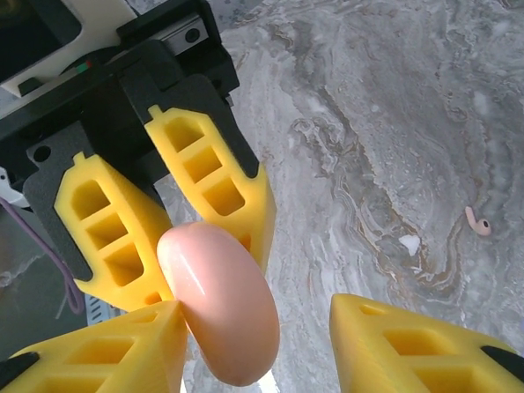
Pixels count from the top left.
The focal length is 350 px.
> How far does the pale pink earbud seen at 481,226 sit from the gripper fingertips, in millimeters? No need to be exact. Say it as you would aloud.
three hundred seven millimetres
